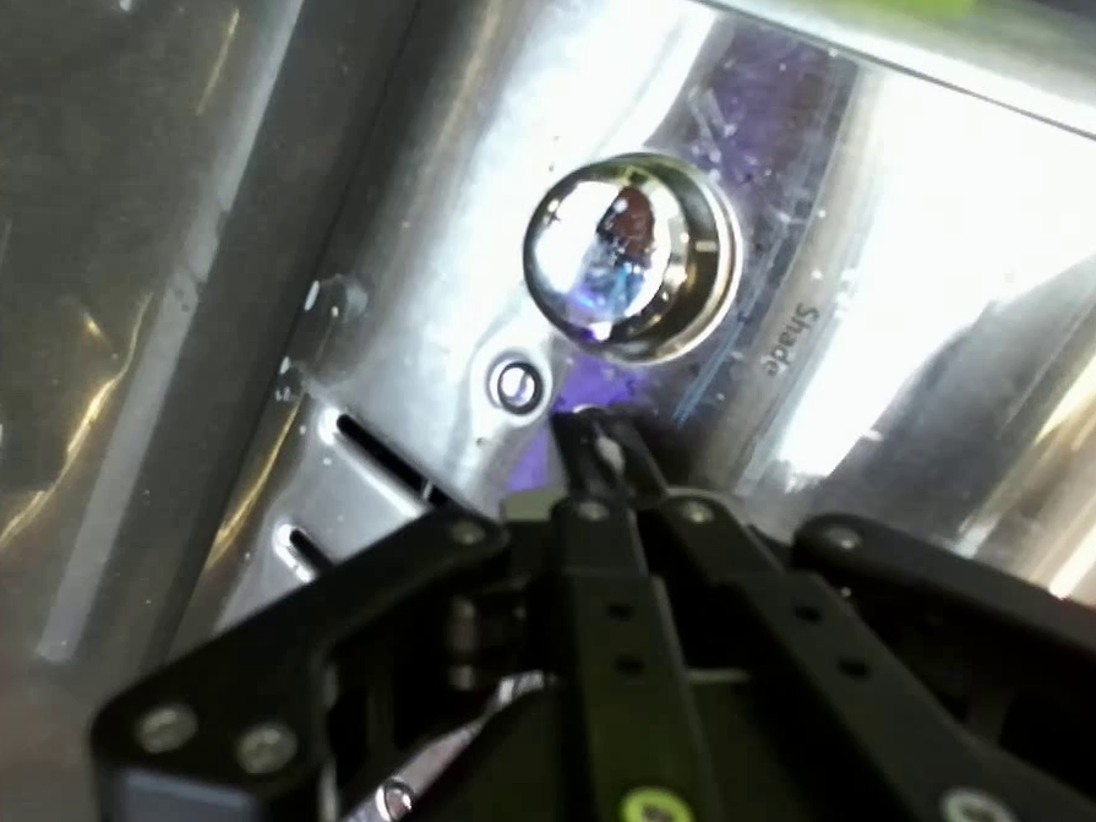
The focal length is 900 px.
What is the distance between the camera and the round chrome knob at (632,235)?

Maybe 161 mm.

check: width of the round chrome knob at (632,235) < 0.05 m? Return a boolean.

true

